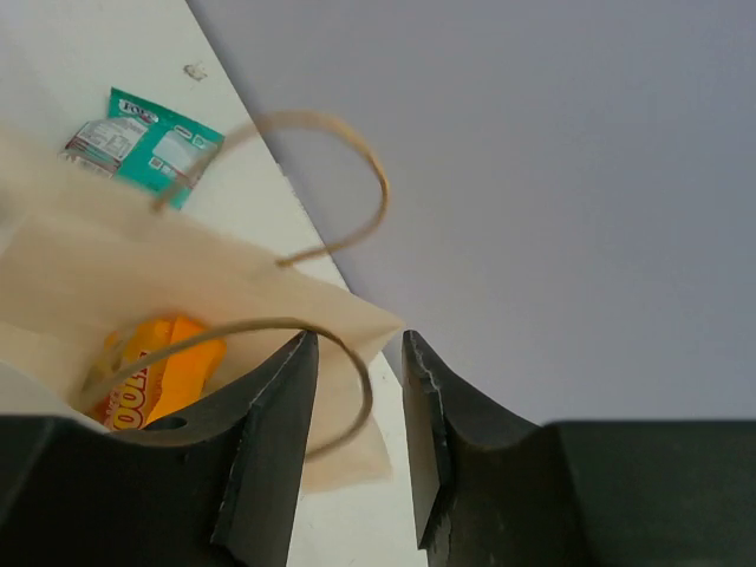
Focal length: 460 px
How far am I from the orange-yellow pouch located at x=155, y=367, measured at the fingertips? Reply in plain English.
=> From the end effector fingertips to the orange-yellow pouch located at x=155, y=367 it is 11 inches.
